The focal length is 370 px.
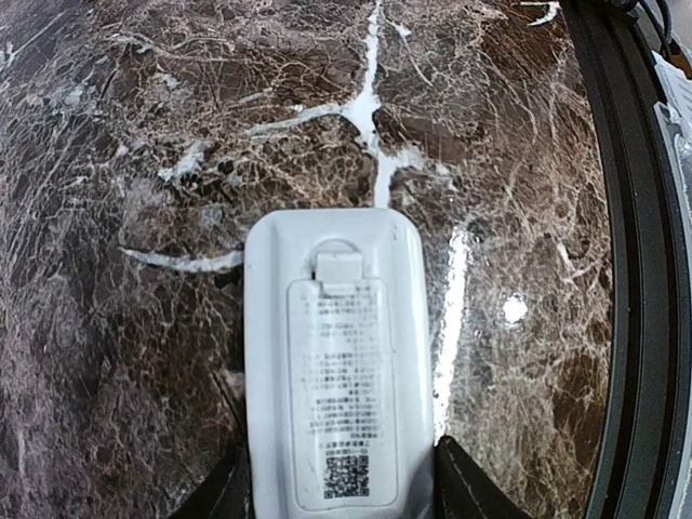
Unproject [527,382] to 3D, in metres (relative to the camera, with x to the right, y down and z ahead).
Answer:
(0.063, 0.040, 0.107)

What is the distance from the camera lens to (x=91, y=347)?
10.2 cm

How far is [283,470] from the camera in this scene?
0.259 feet

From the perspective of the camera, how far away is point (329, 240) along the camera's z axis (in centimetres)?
9.3

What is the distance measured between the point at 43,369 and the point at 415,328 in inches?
4.88

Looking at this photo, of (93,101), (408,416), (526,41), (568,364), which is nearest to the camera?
(408,416)

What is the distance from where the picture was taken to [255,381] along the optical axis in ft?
0.284

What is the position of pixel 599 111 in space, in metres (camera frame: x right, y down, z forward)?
(0.134, -0.076, 0.146)

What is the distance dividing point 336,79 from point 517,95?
0.268 feet

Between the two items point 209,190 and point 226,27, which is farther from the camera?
point 226,27

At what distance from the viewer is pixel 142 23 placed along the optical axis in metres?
0.146

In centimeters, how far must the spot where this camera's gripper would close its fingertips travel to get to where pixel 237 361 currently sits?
4.2

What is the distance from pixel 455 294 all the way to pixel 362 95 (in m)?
0.083

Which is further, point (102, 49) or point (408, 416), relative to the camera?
point (102, 49)

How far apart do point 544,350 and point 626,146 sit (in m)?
0.120

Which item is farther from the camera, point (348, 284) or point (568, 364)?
point (568, 364)

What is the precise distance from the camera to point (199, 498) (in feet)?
0.204

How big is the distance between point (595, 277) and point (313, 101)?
12.9 cm

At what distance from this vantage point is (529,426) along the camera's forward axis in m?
0.103

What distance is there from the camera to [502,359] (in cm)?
10.9

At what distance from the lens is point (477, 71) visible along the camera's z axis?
0.145m

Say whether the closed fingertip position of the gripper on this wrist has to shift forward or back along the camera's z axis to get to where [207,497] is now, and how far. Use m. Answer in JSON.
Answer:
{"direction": "back", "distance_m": 0.030}

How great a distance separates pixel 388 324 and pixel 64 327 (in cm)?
10.7

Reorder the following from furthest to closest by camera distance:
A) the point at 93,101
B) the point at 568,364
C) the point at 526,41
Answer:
the point at 526,41 → the point at 93,101 → the point at 568,364

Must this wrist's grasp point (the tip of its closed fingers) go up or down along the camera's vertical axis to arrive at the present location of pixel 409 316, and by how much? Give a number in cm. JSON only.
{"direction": "up", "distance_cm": 4.0}

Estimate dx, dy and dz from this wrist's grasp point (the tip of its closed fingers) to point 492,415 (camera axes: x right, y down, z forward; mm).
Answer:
(47, -5, 11)

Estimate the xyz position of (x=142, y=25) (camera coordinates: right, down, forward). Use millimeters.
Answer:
(-100, -121, 146)
